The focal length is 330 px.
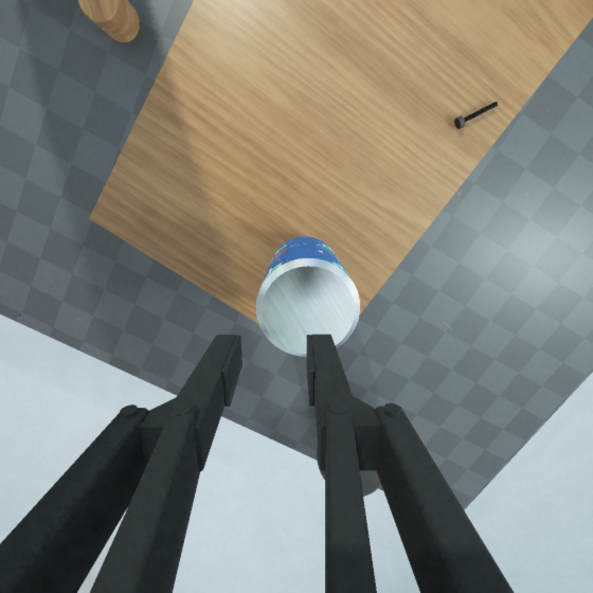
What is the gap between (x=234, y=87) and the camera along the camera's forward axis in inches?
10.82

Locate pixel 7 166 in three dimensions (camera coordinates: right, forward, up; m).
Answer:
(-0.260, 0.294, 0.117)

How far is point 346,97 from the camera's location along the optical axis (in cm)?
27.7

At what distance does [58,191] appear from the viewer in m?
0.30

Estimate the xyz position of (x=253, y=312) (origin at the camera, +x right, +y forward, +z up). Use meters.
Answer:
(-0.044, 0.333, -0.017)

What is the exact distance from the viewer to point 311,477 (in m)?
1.37

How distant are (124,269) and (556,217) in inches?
16.32

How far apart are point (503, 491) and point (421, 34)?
172.4cm

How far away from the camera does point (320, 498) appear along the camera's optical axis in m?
1.41

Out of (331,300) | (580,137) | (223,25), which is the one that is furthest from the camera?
(580,137)

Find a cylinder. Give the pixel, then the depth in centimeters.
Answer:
(112, 17), 23.4 centimeters

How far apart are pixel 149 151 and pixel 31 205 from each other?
125mm

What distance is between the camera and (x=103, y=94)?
277 millimetres

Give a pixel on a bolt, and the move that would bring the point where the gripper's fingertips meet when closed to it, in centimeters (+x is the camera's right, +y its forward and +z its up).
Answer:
(462,120), offset (14.8, 12.4, 17.1)

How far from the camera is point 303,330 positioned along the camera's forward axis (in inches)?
8.15

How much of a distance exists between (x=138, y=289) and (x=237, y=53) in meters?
0.23

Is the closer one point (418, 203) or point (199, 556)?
point (418, 203)

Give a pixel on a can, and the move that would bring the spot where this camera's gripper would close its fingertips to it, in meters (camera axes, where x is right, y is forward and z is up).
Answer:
(306,297), offset (0.016, 0.052, 0.024)

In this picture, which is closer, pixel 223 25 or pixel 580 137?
pixel 223 25

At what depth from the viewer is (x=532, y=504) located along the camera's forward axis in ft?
4.63
